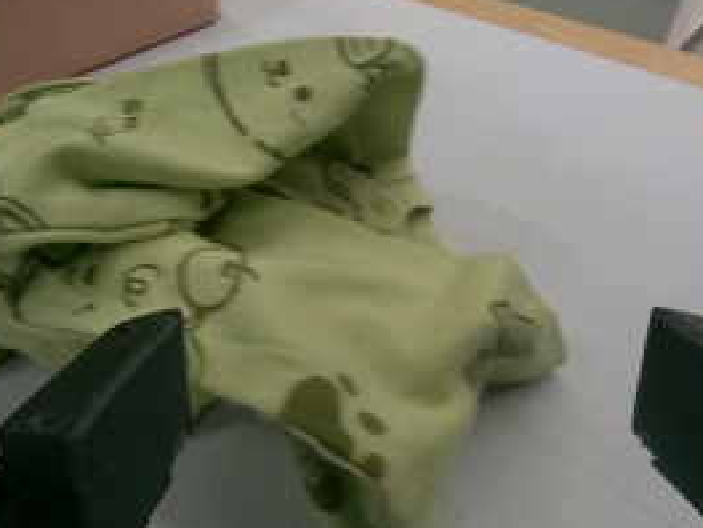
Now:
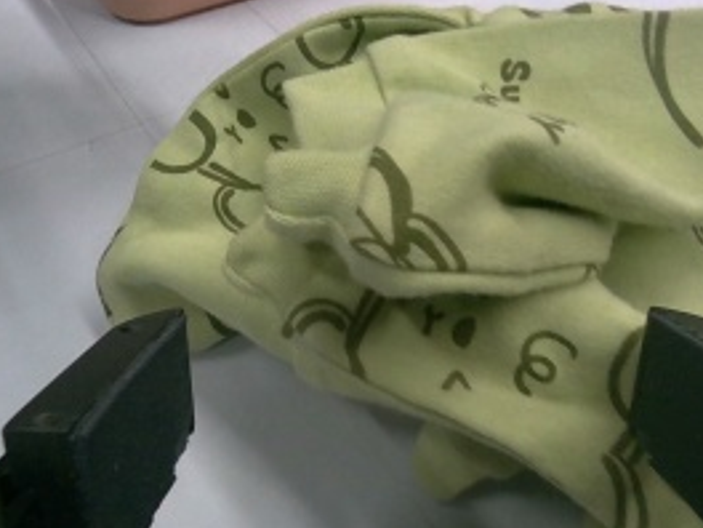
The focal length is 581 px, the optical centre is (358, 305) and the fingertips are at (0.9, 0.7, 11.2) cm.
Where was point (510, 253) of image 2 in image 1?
[84, 214]
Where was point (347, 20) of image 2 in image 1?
[28, 94]
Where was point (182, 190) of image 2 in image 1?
out of view
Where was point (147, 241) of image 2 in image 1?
out of view
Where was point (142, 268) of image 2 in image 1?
out of view
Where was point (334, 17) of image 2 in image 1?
[20, 94]
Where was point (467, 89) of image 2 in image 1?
[86, 122]
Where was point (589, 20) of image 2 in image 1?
[172, 66]
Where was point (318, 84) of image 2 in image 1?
out of view
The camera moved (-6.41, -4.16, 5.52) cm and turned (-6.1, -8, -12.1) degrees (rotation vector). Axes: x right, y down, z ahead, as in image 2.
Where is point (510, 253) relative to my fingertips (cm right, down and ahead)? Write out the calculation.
Match in image 1: (84, 214)
Lens distortion: small
Corrected for the turn = (84, 214) rotated by (6.1, 8, 12.1) degrees = (202, 110)
Parallax in x = 202 - 510 = -308 px
Pixels from centre = 202 - 358 = -156 px
Depth = (focal length * move right - pixels from centre * move ahead) / parallax = (581 * (-6.41) - (-156) * 5.52) / (-308) = (-3724.21 - (-861.12)) / (-308) = -2863.09 / (-308) = 9.3 cm
Right of the camera = (x - centre x) * depth / focal length = (510 - 358) * 9.3 / 581 = 2.4 cm
Down from the camera = (y - centre y) * depth / focal length = (253 - 305) * 9.3 / 581 = -0.8 cm
Offset = (right, down, depth) - fingertips = (2.4, -0.8, 9.3) - (0.9, 0.7, 11.2) = (1.5, -1.5, -1.9) cm
Between the fingers? no
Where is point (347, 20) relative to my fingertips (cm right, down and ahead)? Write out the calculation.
Match in image 1: (28, 94)
Lens distortion: small
Corrected for the turn = (28, 94) rotated by (6.1, 8, 12.1) degrees = (170, -20)
Parallax in x = 170 - 347 = -177 px
Pixels from centre = 170 - 358 = -188 px
Depth = (focal length * move right - pixels from centre * move ahead) / parallax = (581 * (-6.41) - (-188) * 5.52) / (-177) = (-3724.21 - (-1037.76)) / (-177) = -2686.45 / (-177) = 15.2 cm
Right of the camera = (x - centre x) * depth / focal length = (347 - 358) * 15.2 / 581 = -0.3 cm
Down from the camera = (y - centre y) * depth / focal length = (20 - 305) * 15.2 / 581 = -7.5 cm
Offset = (right, down, depth) - fingertips = (-0.3, -7.5, 15.2) - (0.9, 0.7, 11.2) = (-1.2, -8.2, 4.0) cm
Between the fingers? no
